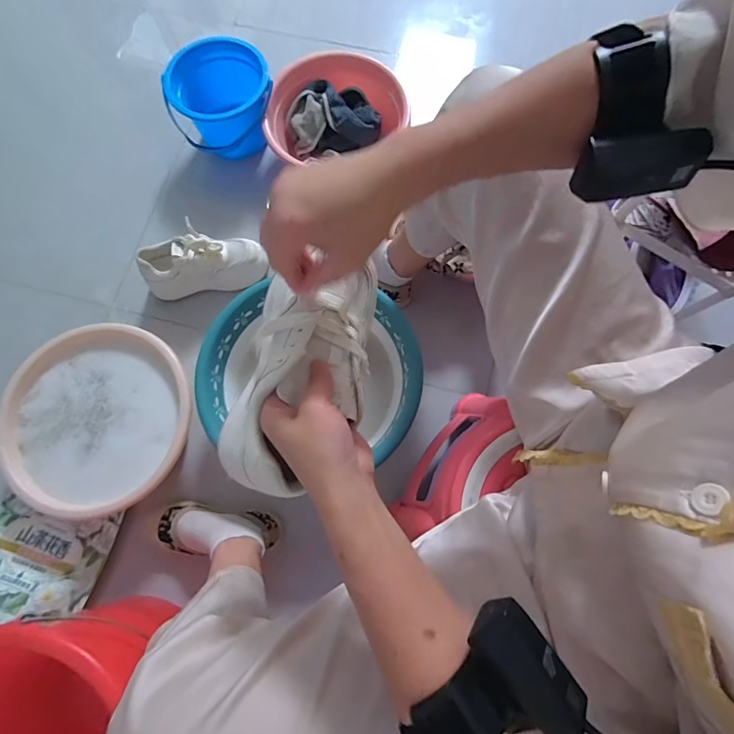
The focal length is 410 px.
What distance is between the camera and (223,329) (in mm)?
718

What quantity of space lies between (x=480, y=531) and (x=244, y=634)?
0.799ft

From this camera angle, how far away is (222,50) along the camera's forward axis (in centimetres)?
85.5

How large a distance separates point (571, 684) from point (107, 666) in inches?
19.02

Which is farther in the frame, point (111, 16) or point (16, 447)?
point (111, 16)

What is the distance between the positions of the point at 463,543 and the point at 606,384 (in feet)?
0.657

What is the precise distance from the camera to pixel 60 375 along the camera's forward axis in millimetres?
749

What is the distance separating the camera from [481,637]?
9.31 inches

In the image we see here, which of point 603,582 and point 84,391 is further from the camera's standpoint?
point 84,391

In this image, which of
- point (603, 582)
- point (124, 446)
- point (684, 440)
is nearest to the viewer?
point (684, 440)

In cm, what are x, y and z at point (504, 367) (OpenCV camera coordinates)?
(16.8, 0.1, 50.4)

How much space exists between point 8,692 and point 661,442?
2.946ft

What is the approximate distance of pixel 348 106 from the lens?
35.84 inches

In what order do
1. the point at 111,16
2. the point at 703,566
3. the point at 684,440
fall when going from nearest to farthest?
the point at 703,566 < the point at 684,440 < the point at 111,16

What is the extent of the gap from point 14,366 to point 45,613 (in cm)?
59.0

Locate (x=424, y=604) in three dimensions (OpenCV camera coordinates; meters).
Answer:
(0.036, 0.149, 0.259)

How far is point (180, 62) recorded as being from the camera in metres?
0.841

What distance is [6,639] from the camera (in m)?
0.448

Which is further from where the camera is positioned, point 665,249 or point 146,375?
point 146,375

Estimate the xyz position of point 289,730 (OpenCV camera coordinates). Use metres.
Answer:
(-0.057, 0.264, 0.300)

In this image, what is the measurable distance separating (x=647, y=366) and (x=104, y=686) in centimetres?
63.3

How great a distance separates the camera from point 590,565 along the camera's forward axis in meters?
0.296

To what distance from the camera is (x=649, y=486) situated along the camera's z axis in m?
0.213
